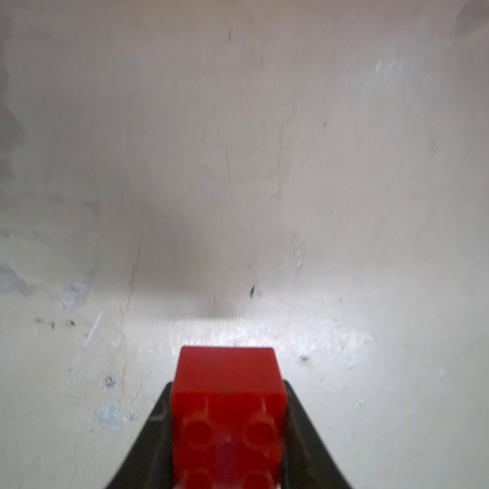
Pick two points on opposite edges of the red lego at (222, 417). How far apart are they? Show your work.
Actual size: about 3.1 cm
Opposite edges: (172, 417), (285, 417)
Apparent size = 285 - 172 = 113 px
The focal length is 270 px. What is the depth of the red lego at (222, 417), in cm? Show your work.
Distance = focal length * actual size / apparent size = 270 * 3.1 / 113 = 7.4 cm
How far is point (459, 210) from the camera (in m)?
0.148
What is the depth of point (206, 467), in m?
0.074
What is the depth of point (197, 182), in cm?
14.3
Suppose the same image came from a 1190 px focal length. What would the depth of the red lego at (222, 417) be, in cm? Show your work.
Distance = focal length * actual size / apparent size = 1190 * 3.1 / 113 = 32.6 cm
